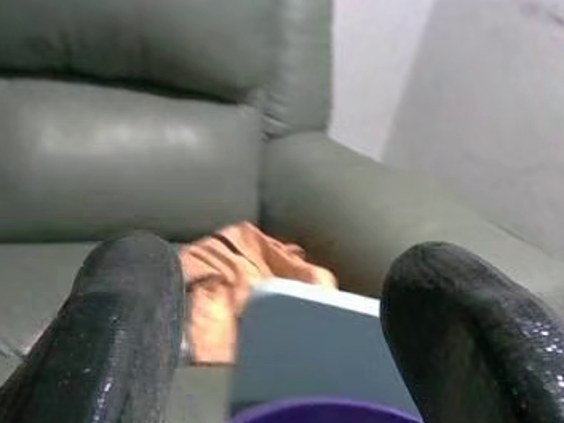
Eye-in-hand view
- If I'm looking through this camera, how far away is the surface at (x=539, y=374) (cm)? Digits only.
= 6.5
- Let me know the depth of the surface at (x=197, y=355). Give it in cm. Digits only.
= 80.0
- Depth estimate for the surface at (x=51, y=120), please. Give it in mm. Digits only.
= 937
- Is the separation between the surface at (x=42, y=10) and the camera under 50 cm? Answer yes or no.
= No.
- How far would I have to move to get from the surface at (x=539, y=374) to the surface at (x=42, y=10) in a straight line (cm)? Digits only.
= 96.4
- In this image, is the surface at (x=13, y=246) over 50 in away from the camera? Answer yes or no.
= No.
